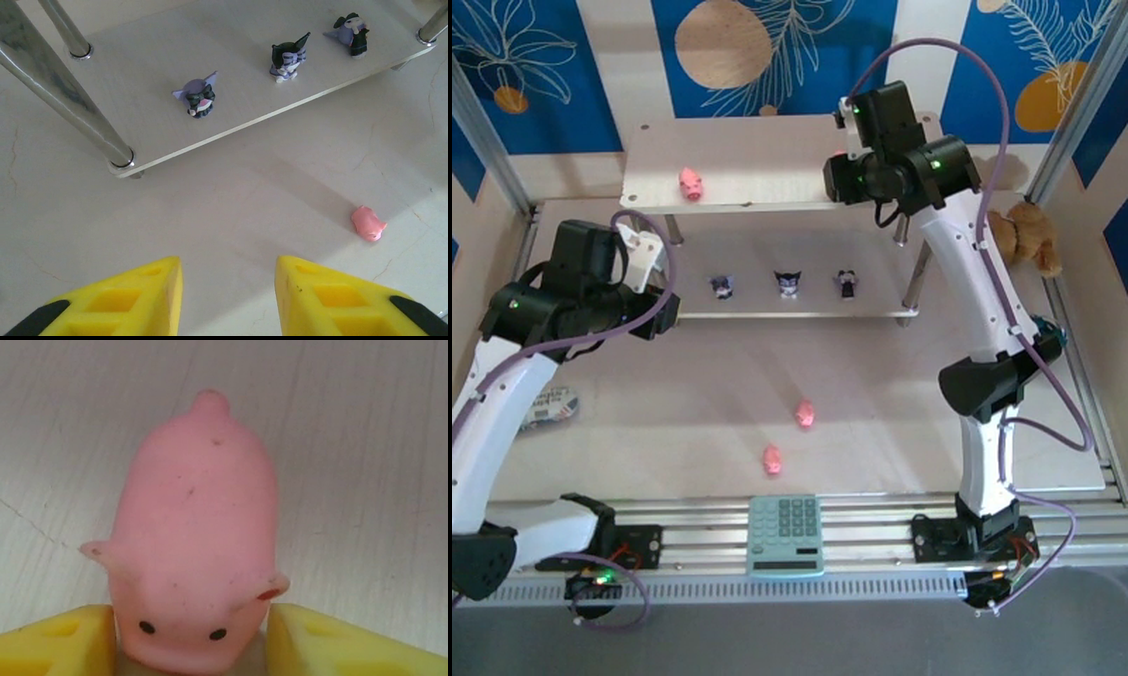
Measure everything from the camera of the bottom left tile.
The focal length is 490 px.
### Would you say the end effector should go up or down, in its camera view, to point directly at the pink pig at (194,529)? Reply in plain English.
To aim directly at the pink pig at (194,529), the end effector must shift, in its own camera frame, up.

